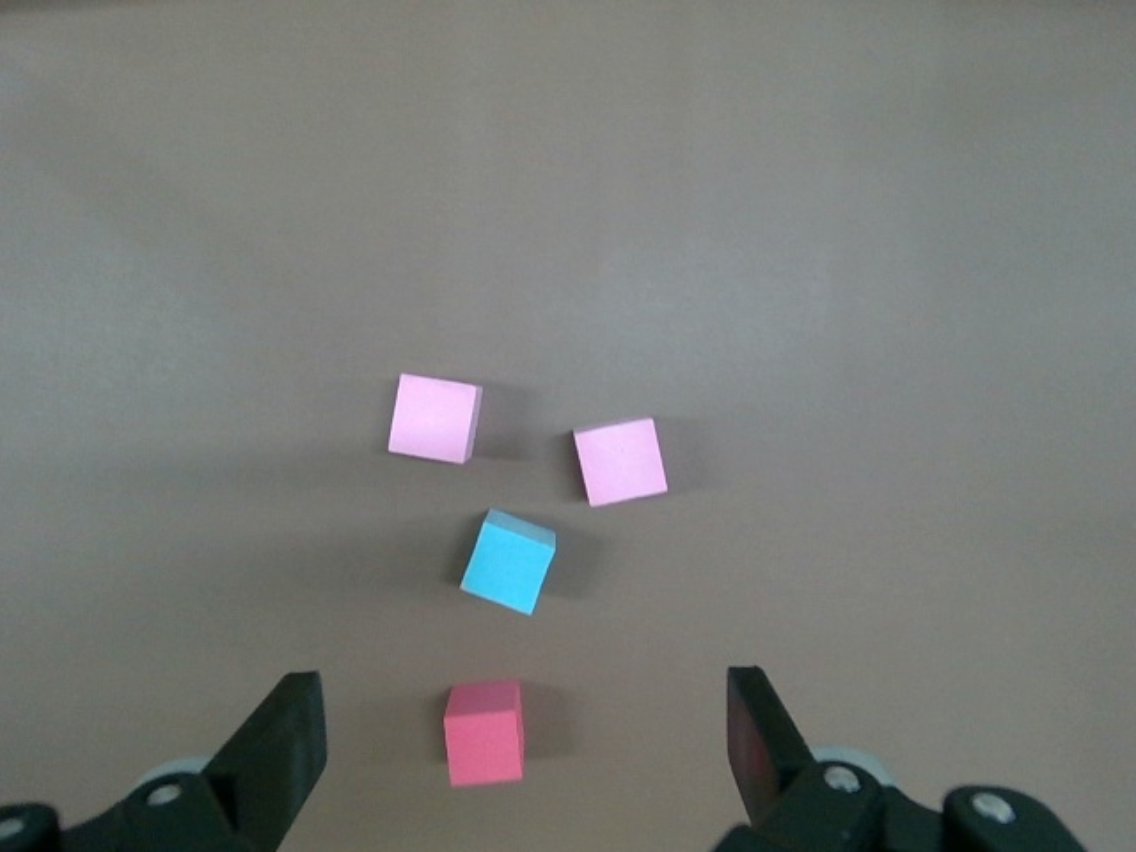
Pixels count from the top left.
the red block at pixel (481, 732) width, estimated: 6.4 cm.
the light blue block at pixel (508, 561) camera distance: 54.6 cm.
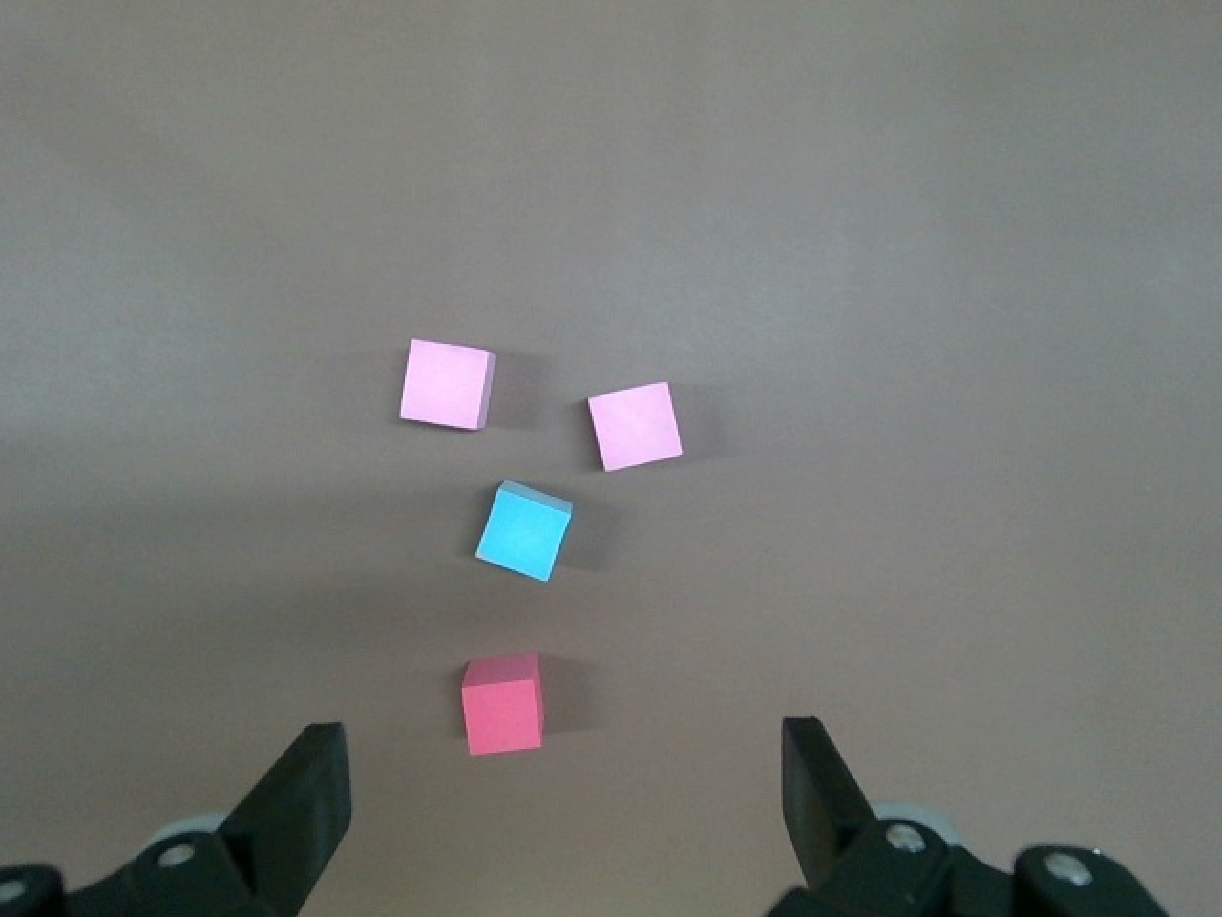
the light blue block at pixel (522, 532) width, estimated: 6.3 cm.
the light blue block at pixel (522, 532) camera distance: 58.5 cm.
